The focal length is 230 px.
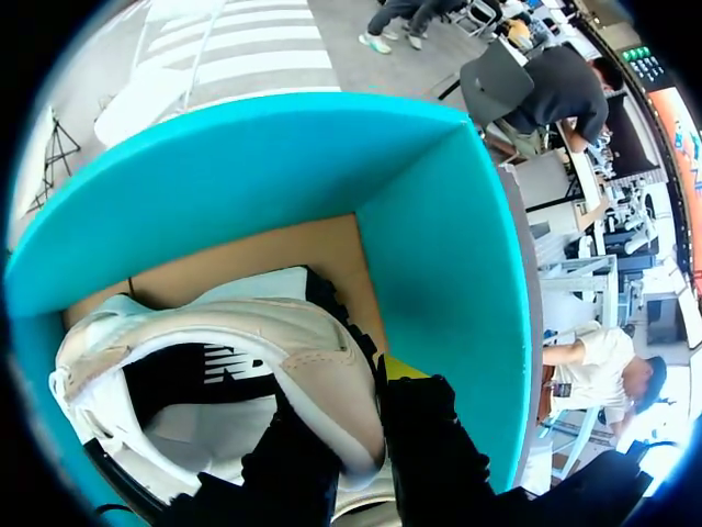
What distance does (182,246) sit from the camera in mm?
118

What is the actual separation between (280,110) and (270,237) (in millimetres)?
131

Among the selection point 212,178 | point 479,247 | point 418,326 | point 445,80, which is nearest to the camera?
point 212,178

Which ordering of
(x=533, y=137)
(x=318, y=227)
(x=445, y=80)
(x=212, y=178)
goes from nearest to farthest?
(x=212, y=178) → (x=318, y=227) → (x=533, y=137) → (x=445, y=80)

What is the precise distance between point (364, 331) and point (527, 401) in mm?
140

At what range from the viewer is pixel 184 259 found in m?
0.139

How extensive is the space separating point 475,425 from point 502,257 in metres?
0.107

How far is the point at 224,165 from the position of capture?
0.199 feet

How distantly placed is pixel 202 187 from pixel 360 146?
63 mm

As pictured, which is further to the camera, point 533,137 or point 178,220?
point 533,137

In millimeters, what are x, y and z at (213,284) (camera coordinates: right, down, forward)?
(-116, 11, 148)

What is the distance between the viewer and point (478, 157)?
73 mm

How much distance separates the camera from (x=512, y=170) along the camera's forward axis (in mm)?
322

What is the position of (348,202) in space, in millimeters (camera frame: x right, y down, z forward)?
(-13, -47, 157)

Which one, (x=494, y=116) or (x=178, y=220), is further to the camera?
(x=494, y=116)

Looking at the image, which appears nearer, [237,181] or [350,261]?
[237,181]

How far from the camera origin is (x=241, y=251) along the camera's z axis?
0.158 m

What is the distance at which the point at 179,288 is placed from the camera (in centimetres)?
13.6

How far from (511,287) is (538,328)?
371 millimetres

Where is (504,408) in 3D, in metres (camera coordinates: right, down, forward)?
(0.071, 0.071, 0.087)

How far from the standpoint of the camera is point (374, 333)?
0.196m

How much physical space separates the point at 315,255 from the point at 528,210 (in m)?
1.505

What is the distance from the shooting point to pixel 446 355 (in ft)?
0.411
